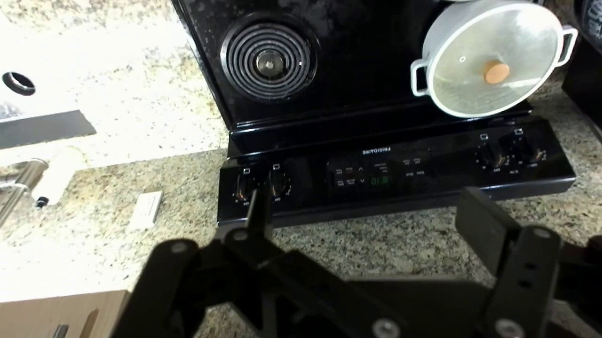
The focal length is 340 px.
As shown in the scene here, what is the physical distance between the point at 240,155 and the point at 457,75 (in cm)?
54.2

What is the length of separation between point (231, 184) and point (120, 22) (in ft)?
1.442

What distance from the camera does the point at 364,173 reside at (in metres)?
0.793

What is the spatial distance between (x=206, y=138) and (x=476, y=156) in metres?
0.721

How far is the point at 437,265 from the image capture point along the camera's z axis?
713mm

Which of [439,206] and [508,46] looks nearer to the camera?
[508,46]

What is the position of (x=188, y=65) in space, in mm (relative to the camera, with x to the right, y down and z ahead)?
(-283, -257, 853)

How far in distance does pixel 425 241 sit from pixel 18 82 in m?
1.068

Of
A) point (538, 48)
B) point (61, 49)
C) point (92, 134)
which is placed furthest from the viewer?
point (92, 134)

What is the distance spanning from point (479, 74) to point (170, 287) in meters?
0.790

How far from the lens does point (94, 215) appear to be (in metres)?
0.956

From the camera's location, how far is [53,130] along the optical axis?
39.08 inches

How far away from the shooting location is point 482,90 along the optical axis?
748mm

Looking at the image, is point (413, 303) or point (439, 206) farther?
point (439, 206)

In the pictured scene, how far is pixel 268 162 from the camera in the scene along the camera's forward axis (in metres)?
0.843

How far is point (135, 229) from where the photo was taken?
0.899m

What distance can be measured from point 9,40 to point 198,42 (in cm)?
45.2

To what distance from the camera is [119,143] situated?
1.028 m

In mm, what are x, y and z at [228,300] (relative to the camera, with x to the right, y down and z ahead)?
(-25, 44, 117)

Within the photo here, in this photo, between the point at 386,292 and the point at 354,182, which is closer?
the point at 386,292

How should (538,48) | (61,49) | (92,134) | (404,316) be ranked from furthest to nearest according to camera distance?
(92,134) > (61,49) > (538,48) > (404,316)

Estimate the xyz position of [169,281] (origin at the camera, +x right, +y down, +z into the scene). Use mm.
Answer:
(-36, 30, 92)

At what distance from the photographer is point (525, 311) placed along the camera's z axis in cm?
7.5
